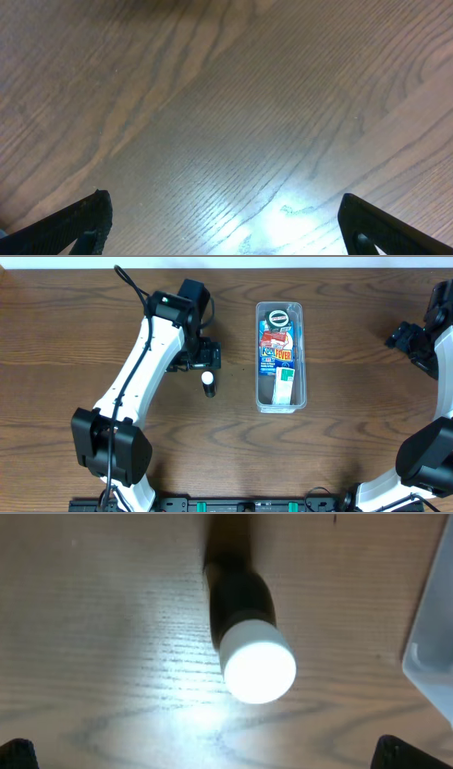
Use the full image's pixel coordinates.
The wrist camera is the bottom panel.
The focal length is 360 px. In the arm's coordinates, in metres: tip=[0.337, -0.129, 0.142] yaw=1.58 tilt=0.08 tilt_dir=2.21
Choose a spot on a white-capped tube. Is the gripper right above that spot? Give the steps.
White-capped tube: pixel (254, 646)
Where the gripper would land: (181, 589)
Offset right in the picture ≈ 0.026 m
Offset up in the picture ≈ 0.009 m (as if seen from straight overhead; perspective puts the point's pixel below the landing spot)
Picture right, in the arm's axes = (cos(yaw), sin(yaw)) = (cos(1.58), sin(1.58)) = (-0.009, 1.000)
Picture up, in the arm's axes = (-sin(yaw), cos(yaw)) = (-1.000, -0.009)
Move = offset right · picture right + offset up · picture up = 0.026 · (-0.009, 1.000) + 0.009 · (-1.000, -0.009) = (-0.009, 0.026) m
Goal = tip + move = (0.337, -0.129) + (-0.009, 0.026) = (0.328, -0.103) m
Distance to move = √((-0.009)² + 0.026²) = 0.028 m
Lined up (within 0.02 m)? 0.028 ≥ 0.02, so no
